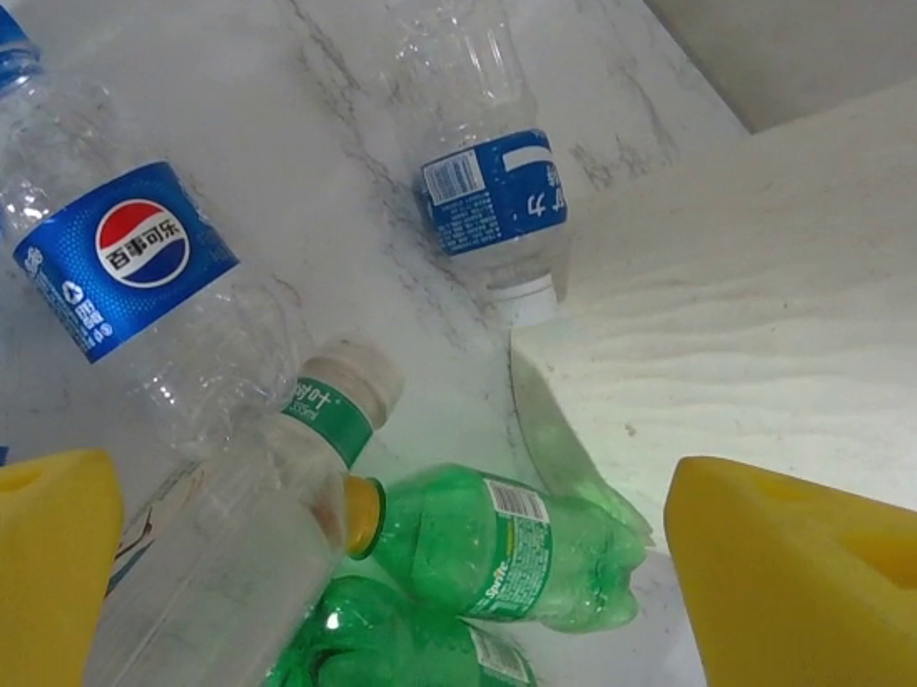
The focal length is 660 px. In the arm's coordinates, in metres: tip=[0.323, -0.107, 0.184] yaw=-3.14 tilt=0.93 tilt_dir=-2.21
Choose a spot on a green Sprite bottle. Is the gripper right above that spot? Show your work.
Green Sprite bottle: at (480, 545)
Spot straight below the gripper: (87, 434)
Offset right in the image ≈ 0.137 m
Offset up in the image ≈ -0.043 m
Image right, in the arm's axes = (cos(yaw), sin(yaw)) = (cos(-3.14), sin(-3.14)) = (-1.000, -0.002)
Image up, in the arm's axes = (-sin(yaw), cos(yaw)) = (0.002, -1.000)
Move = offset right * image right + offset up * image up = 0.137 * (-1.000, -0.002) + (-0.043) * (0.002, -1.000) = (-0.137, 0.043) m
New position = tip + move = (0.323, -0.107) + (-0.137, 0.043) = (0.186, -0.064) m
Length of the move = sqrt((-0.137)^2 + 0.043^2) = 0.144 m
Lined up (within 0.02 m)? 0.144 >= 0.02, so no
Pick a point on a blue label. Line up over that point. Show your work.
Blue label: at (131, 248)
Spot straight below the gripper: (87, 434)
Offset right in the image ≈ -0.007 m (as if seen from straight overhead; perspective puts the point's pixel right of the landing spot)
Offset up in the image ≈ 0.055 m
Image right, in the arm's axes = (cos(yaw), sin(yaw)) = (cos(-3.14), sin(-3.14)) = (-1.000, -0.002)
Image up, in the arm's axes = (-sin(yaw), cos(yaw)) = (0.002, -1.000)
Move = offset right * image right + offset up * image up = -0.007 * (-1.000, -0.002) + 0.055 * (0.002, -1.000) = (0.007, -0.055) m
New position = tip + move = (0.323, -0.107) + (0.007, -0.055) = (0.330, -0.162) m
Length of the move = sqrt(0.007^2 + (-0.055)^2) = 0.055 m
Lined up before the move (within 0.02 m)? 0.055 >= 0.02, so no
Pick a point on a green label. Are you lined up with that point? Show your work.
Green label: at (319, 407)
Spot straight below the gripper: (87, 434)
Offset right in the image ≈ 0.071 m
Offset up in the image ≈ 0.010 m
Image right, in the arm's axes = (cos(yaw), sin(yaw)) = (cos(-3.14), sin(-3.14)) = (-1.000, -0.002)
Image up, in the arm's axes = (-sin(yaw), cos(yaw)) = (0.002, -1.000)
Move = offset right * image right + offset up * image up = 0.071 * (-1.000, -0.002) + 0.010 * (0.002, -1.000) = (-0.071, -0.010) m
New position = tip + move = (0.323, -0.107) + (-0.071, -0.010) = (0.252, -0.117) m
Length of the move = sqrt((-0.071)^2 + (-0.010)^2) = 0.072 m
Lined up (within 0.02 m)? 0.072 >= 0.02, so no
